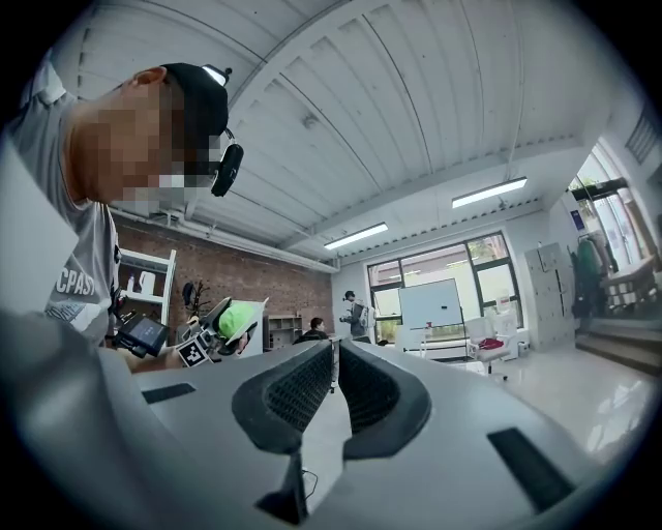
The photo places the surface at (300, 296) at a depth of 374 centimetres.
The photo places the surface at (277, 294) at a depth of 323 centimetres.
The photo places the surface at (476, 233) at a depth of 272 centimetres.
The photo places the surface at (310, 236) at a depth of 283 centimetres.
